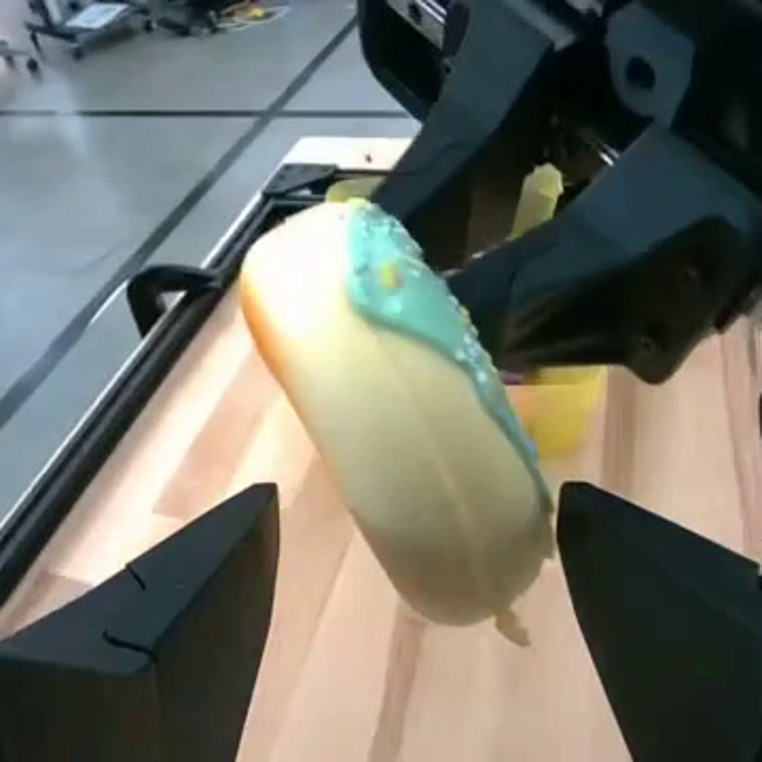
> Sideways move to line up with the donut located at (360, 327), please.
In the left-right direction, the donut located at (360, 327) is displaced from the claw by 0.010 m left.
> From the wrist camera's point of view, how high or low is the donut located at (360, 327) relative to the gripper's aim?
The TCP, moving up or down in the tool frame to center on the donut located at (360, 327), needs to go 0.032 m up.
> Please tell me the depth of the donut located at (360, 327) as seen from the camera.
In this image, the depth of the donut located at (360, 327) is roughly 0.089 m.
